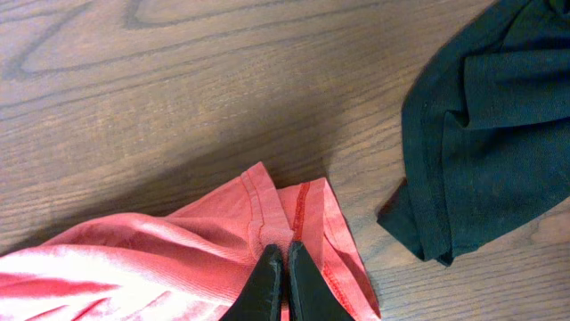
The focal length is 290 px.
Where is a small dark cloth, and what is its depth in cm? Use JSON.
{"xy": [485, 111], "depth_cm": 18.7}
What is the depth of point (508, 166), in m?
0.192
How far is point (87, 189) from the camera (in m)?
0.267
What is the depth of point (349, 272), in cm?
21.5
